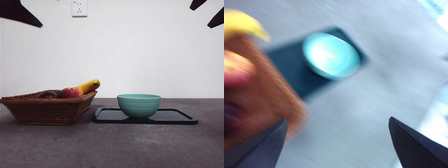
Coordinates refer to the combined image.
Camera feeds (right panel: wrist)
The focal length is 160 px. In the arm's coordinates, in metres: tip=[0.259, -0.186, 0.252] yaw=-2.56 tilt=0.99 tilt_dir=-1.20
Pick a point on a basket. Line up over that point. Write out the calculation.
Basket: at (262, 101)
Where the gripper would land: (302, 165)
Error right in the image ~ -0.097 m
Error up in the image ~ 0.111 m
Image right, in the arm's axes = (cos(yaw), sin(yaw)) = (cos(-2.56), sin(-2.56)) = (-0.836, -0.549)
Image up, in the arm's axes = (-sin(yaw), cos(yaw)) = (0.549, -0.836)
Move = error right * image right + error up * image up = -0.097 * (-0.836, -0.549) + 0.111 * (0.549, -0.836) = (0.142, -0.040) m
New position = tip + move = (0.259, -0.186) + (0.142, -0.040) = (0.401, -0.226) m
Length of the move = sqrt(0.142**2 + (-0.040)**2) = 0.148 m
Lined up to begin with (within 0.02 m)? 0.148 >= 0.02, so no
